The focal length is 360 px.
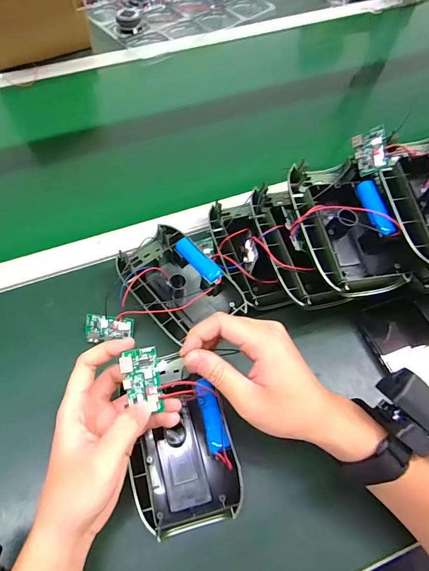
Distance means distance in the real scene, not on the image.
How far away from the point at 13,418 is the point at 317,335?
35.5cm

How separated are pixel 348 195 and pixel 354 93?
0.763 m

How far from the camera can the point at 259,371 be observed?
286 mm

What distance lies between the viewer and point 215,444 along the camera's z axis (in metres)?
0.331

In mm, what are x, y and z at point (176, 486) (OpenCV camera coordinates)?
(-37, 192, 340)

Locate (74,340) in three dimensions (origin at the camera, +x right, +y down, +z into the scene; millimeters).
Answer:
(-166, 66, 409)

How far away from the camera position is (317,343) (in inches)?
17.12

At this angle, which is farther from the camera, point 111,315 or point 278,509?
point 111,315

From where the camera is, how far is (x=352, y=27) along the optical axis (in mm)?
930

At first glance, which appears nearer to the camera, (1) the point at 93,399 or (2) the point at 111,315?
(1) the point at 93,399

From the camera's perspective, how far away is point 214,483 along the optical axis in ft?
1.144

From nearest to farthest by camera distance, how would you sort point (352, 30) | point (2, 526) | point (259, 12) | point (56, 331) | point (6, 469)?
point (2, 526), point (6, 469), point (56, 331), point (259, 12), point (352, 30)

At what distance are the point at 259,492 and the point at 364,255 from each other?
0.885 feet

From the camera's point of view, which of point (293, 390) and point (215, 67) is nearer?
point (293, 390)

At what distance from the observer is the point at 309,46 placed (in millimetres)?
972

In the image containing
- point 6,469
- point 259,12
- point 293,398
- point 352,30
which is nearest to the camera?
point 293,398

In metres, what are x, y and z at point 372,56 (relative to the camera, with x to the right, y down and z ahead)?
(0.399, -0.587, 0.969)

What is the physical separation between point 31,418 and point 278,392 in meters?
0.271

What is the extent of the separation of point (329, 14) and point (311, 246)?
74.0cm

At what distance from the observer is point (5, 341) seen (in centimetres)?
40.3

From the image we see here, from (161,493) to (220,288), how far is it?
0.227 meters

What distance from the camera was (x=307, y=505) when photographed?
348mm

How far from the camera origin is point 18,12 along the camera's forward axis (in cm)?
59.9
